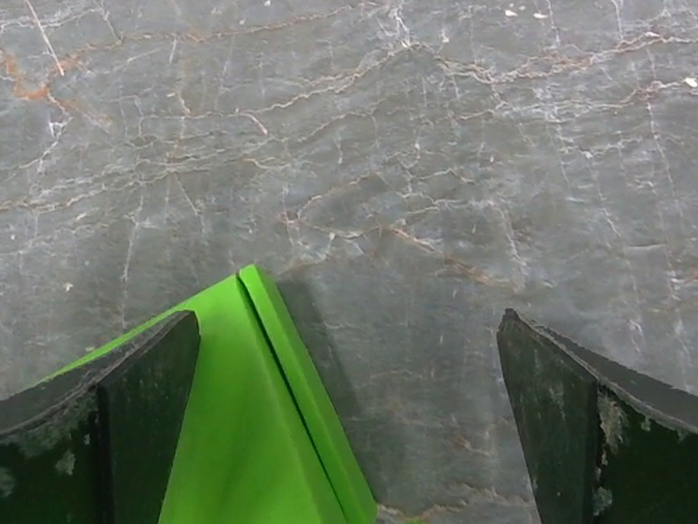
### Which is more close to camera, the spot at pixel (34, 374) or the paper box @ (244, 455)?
the paper box @ (244, 455)

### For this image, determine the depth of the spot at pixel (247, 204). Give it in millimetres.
197 mm

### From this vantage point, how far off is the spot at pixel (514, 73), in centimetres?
19.1 cm

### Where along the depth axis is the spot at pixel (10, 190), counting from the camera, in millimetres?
216 mm

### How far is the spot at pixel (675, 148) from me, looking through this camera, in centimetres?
17.5 cm

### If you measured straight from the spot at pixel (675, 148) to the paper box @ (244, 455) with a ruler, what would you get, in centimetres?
16.3 cm

